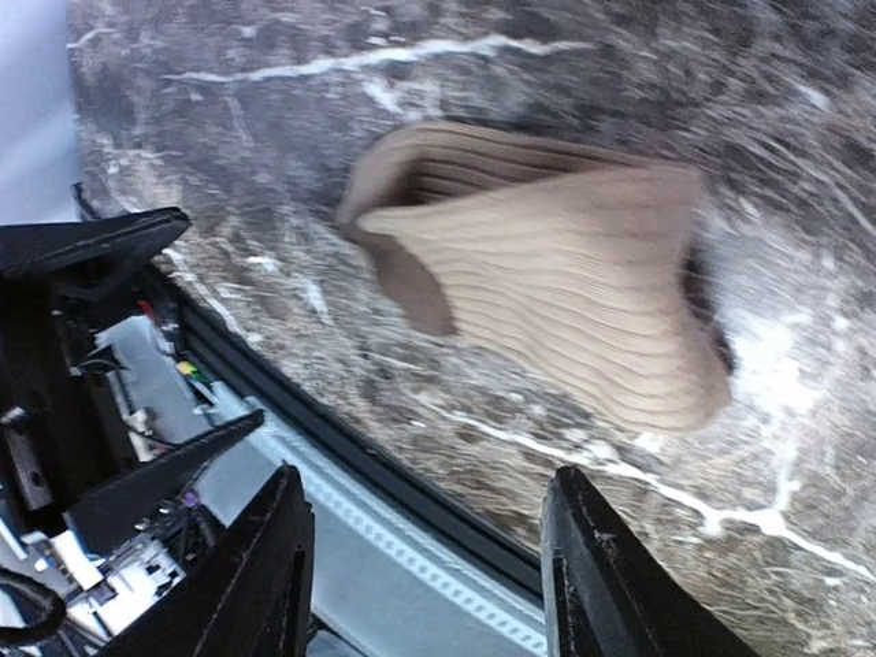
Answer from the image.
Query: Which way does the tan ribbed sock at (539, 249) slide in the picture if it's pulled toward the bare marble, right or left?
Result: Left.
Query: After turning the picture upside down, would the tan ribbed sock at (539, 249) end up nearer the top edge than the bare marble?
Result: Yes.
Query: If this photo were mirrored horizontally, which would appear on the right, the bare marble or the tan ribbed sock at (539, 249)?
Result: The bare marble.
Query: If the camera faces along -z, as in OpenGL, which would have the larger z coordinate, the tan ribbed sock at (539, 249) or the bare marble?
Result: The tan ribbed sock.
